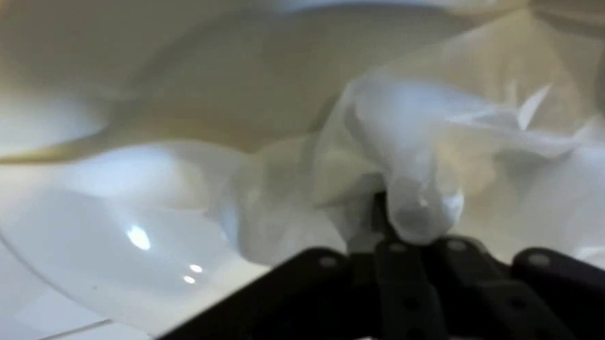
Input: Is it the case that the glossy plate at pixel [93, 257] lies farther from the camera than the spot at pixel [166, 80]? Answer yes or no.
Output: yes
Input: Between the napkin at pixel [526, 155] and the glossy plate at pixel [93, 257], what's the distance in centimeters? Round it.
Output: about 16 centimeters
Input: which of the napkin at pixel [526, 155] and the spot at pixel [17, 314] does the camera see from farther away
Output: the spot at pixel [17, 314]
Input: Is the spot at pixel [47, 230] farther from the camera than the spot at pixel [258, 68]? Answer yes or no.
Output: yes
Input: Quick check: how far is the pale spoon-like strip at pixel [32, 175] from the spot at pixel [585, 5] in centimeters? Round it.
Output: about 18 centimeters
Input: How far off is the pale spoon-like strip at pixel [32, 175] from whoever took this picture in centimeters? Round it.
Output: about 17 centimeters
